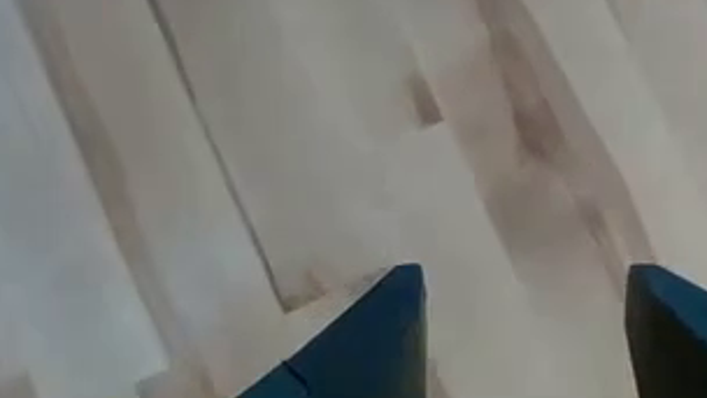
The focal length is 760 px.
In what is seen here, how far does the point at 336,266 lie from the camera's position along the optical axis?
0.29 m

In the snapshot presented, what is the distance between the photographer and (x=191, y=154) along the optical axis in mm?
294

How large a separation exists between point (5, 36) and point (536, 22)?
20.3 centimetres

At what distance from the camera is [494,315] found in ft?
0.95

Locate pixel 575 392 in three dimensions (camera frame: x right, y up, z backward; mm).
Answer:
(87, -75, -288)

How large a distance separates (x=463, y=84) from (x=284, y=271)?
10.1 cm

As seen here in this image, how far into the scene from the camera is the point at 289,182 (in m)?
0.29

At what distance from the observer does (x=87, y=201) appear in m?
0.29

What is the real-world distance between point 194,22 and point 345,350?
0.24 metres

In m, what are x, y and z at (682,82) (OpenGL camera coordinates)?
(0.141, 0.050, -0.306)

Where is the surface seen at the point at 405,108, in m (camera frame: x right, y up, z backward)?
(0.022, 0.036, -0.300)

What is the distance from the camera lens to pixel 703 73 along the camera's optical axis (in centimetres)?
30.7

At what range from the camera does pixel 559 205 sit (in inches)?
11.70

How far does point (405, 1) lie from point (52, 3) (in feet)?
0.44

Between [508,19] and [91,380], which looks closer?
[91,380]

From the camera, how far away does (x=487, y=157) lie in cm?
29.9

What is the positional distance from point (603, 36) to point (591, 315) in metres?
0.12

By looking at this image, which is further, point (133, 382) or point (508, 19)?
point (508, 19)

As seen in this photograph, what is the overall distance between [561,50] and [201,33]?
0.14 metres

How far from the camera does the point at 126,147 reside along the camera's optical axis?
0.964 feet
